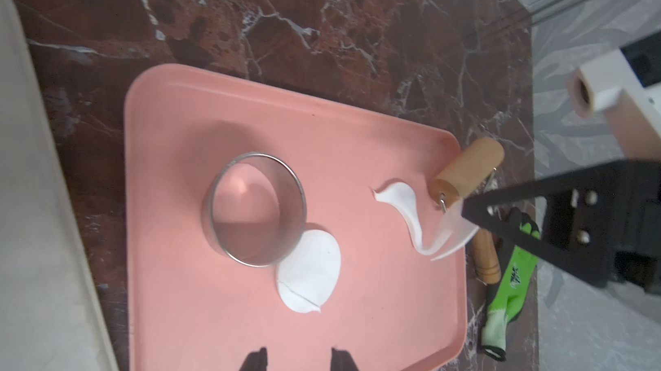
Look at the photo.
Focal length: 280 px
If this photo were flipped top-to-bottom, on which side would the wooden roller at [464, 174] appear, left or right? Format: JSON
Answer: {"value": "right"}
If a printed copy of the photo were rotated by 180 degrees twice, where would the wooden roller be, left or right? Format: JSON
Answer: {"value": "right"}
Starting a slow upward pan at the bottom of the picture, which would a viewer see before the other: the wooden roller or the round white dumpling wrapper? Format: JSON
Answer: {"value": "the round white dumpling wrapper"}
